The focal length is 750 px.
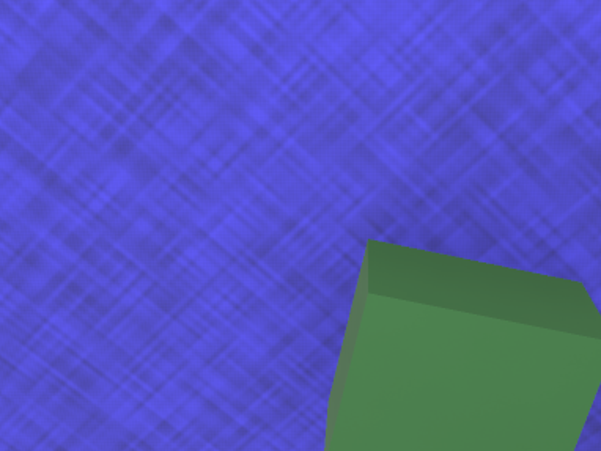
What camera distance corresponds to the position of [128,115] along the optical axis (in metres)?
0.181

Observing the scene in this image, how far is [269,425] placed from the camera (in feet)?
0.702

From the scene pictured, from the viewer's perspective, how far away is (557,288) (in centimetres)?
18.3

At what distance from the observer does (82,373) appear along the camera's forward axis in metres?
0.212

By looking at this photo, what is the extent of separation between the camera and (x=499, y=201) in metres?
0.182

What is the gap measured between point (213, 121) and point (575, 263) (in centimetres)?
9.7

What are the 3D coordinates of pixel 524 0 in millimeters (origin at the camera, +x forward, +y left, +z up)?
(163, -50, 50)

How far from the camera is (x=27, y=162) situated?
188 mm

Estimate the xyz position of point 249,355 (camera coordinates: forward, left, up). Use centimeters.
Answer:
(20.5, 1.4, -3.5)

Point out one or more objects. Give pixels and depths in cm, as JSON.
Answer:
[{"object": "block", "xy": [464, 373], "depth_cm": 16.9}]

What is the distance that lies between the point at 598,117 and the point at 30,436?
6.95 inches

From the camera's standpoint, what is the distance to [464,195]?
0.597 ft

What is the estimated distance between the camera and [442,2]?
0.164 meters
